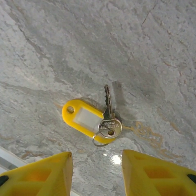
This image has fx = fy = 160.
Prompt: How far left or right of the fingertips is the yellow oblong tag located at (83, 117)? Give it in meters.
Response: Left 0.011 m.

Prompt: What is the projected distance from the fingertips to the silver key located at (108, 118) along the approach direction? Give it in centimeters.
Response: 3.5 cm.

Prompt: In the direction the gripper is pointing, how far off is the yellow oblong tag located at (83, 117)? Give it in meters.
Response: 0.039 m.

